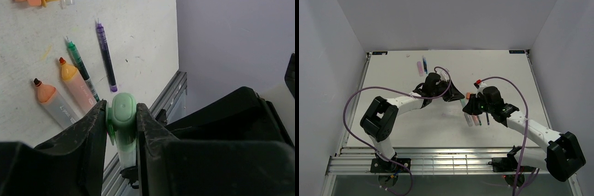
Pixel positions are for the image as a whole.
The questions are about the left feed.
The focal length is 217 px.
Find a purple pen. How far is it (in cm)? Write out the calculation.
Location: (105, 56)
Edges: (97, 21), (114, 92)
Size in pixels = sqrt((114 - 97)^2 + (92 - 21)^2) = 73 px
Real size: about 11.8 cm
Depth = focal length * real size / size in pixels = 217 * 11.8 / 73 = 35.1 cm
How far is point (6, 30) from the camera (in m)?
0.197
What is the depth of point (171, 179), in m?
0.035
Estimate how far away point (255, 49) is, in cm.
56.9
